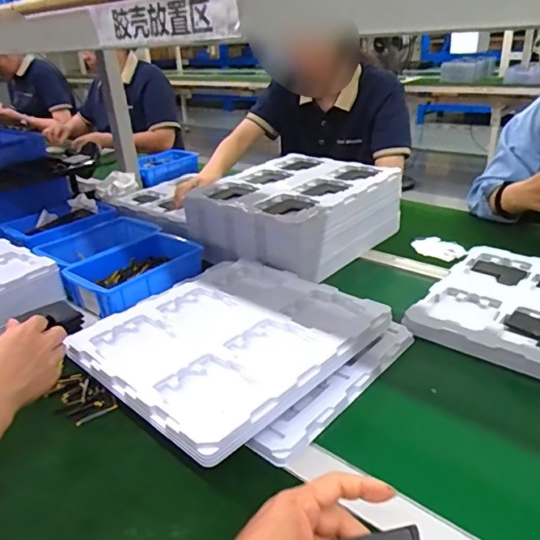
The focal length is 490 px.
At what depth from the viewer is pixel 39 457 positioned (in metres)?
0.493

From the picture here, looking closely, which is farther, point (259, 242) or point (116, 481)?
point (259, 242)

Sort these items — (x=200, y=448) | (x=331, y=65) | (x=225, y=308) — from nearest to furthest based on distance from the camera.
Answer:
(x=200, y=448) < (x=225, y=308) < (x=331, y=65)

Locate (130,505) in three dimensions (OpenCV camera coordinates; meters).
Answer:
(-0.126, 0.213, 0.442)

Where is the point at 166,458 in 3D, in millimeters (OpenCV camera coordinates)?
(-107, 196, 509)

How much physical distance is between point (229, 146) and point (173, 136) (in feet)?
1.797

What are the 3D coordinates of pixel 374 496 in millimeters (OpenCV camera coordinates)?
(73, 158, 341)

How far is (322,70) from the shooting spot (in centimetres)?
116.6

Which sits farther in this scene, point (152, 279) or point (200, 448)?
point (152, 279)

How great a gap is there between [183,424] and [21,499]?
0.525ft

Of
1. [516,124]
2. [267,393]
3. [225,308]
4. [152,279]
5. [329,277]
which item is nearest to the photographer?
[267,393]

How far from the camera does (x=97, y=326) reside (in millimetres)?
630

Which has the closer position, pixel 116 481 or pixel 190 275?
pixel 116 481

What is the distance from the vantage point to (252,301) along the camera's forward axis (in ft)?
2.238

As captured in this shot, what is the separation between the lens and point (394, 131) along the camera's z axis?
1171mm

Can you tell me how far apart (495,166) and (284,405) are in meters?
0.796

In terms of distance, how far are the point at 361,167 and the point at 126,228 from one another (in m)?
0.467

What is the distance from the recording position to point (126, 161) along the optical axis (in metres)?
1.221

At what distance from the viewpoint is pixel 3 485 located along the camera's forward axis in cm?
47.0

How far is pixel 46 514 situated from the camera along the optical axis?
17.02 inches

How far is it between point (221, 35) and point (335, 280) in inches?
20.70

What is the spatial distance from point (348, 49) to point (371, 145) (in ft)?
0.750

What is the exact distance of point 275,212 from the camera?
0.802 m
